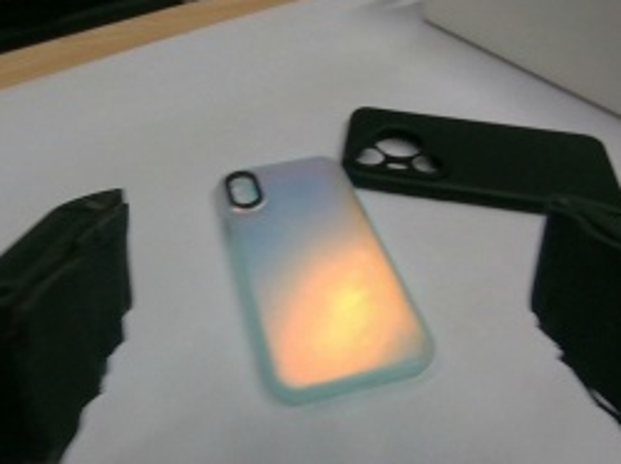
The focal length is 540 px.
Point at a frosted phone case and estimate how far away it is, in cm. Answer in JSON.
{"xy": [339, 336], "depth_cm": 24.8}
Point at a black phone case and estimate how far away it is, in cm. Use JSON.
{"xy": [498, 165], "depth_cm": 32.7}
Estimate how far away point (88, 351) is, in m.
0.08
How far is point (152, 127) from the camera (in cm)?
36.4
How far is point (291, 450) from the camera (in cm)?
21.0
